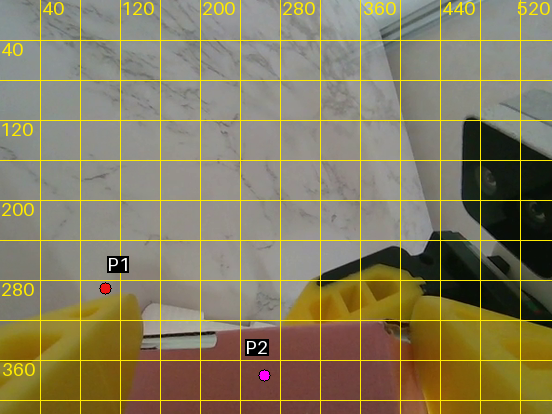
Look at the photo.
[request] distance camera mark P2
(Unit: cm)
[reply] 8.1 cm.
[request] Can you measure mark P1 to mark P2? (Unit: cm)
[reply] 11.0 cm.
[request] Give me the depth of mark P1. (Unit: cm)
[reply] 16.2 cm.
